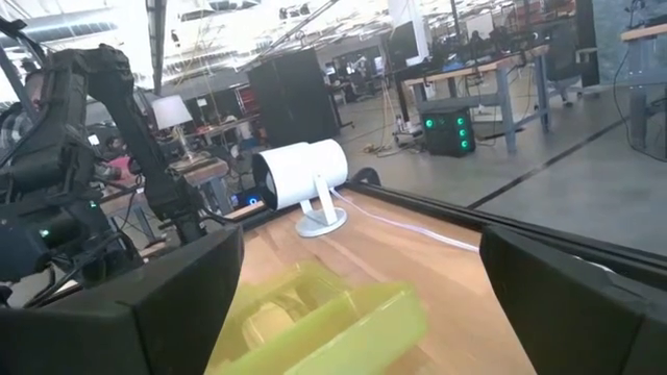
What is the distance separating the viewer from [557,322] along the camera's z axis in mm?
75

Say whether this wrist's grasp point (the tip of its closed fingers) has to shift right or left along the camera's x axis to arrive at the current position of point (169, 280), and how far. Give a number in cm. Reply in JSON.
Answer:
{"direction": "left", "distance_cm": 4.4}

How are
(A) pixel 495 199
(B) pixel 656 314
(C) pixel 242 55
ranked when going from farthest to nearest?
(C) pixel 242 55
(A) pixel 495 199
(B) pixel 656 314

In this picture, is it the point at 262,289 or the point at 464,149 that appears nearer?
the point at 262,289

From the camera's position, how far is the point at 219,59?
3.865 metres

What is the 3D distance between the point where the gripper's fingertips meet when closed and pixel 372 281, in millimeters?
335

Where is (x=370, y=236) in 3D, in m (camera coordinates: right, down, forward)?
(0.061, 0.081, 0.545)

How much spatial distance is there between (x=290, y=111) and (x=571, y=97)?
3237 millimetres

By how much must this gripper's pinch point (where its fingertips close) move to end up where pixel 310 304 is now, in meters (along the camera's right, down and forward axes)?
(-0.039, 0.127, 0.305)

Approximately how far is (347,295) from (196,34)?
4127mm

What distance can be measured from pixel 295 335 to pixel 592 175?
2513mm

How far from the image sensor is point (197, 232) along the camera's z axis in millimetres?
702

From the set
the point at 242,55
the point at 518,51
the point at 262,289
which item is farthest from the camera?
the point at 242,55

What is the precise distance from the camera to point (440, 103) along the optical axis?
11.377ft

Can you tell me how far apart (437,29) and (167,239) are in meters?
3.362

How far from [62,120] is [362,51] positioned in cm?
405.6

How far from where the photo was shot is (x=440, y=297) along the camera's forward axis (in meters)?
0.365

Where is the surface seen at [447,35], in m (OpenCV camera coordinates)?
(1.127, -1.490, 3.274)

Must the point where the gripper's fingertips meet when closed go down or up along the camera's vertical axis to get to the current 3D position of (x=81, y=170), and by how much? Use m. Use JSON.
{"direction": "up", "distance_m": 0.039}

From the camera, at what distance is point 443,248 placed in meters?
0.454

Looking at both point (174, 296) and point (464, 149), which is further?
point (464, 149)

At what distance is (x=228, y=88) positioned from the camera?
3.961m

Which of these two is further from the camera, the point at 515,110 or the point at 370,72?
the point at 370,72

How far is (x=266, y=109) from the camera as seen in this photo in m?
4.081

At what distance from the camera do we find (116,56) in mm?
555

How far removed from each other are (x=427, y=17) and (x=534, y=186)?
2.024 metres

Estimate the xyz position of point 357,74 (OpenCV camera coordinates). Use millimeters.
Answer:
(311, -1410, 4177)
